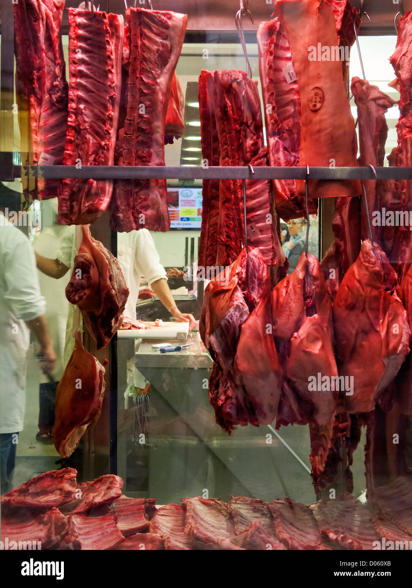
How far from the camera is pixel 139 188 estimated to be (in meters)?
2.11

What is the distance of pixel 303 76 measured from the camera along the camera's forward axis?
2.13 metres

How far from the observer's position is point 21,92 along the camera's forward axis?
205 centimetres

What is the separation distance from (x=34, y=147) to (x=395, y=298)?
1.67m

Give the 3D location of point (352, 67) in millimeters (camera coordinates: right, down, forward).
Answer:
(838, -1297, 2762)

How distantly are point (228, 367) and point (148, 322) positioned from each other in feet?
3.02

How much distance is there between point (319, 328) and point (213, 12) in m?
1.73

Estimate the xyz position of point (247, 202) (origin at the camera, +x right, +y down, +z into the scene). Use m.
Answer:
(0.19, -0.42, 2.23)

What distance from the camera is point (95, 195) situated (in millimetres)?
2043

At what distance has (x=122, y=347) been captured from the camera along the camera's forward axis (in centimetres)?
299

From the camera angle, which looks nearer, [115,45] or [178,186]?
[115,45]

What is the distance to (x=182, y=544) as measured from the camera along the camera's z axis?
6.85 feet

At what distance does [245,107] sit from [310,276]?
2.75 feet

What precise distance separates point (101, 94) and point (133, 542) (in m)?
1.94

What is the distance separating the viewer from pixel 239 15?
2189 millimetres

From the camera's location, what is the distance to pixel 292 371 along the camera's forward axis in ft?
6.61

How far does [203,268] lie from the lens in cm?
263

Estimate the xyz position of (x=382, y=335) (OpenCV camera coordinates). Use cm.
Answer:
(74, 18, 204)

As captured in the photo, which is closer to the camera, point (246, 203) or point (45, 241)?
point (246, 203)
